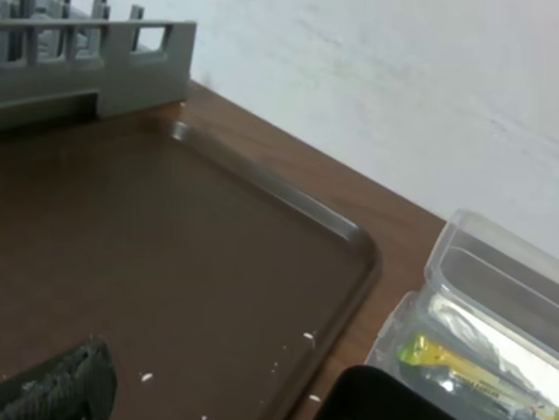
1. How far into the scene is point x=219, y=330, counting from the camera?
That's 12.9 in.
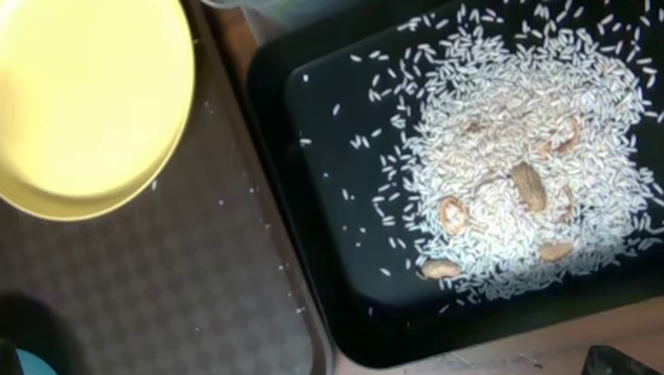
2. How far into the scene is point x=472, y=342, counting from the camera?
That's 12.1 in.
